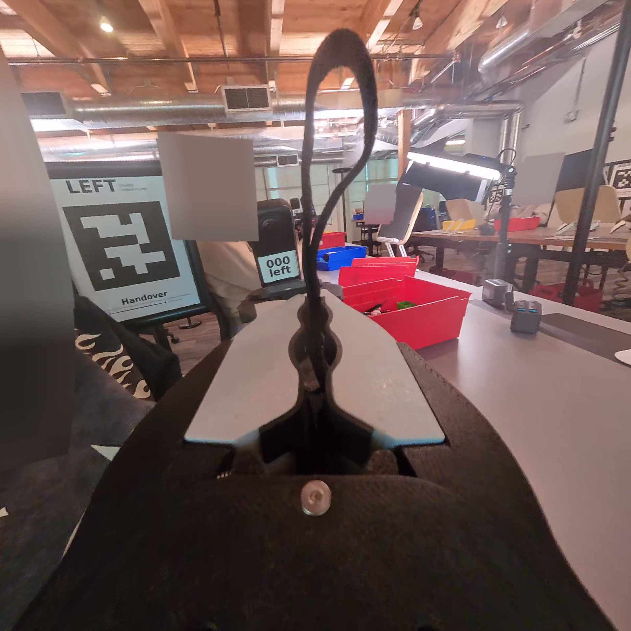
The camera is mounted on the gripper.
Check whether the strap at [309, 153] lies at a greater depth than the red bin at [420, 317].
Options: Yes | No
No
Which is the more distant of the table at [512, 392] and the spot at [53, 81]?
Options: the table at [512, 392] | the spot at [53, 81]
the spot at [53, 81]
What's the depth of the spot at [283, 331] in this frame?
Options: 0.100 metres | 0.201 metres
0.100 metres
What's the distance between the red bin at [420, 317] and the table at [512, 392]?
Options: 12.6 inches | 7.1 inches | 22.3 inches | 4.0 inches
7.1 inches
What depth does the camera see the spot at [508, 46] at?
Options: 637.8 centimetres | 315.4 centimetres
315.4 centimetres
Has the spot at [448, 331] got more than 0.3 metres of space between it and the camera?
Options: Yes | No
Yes
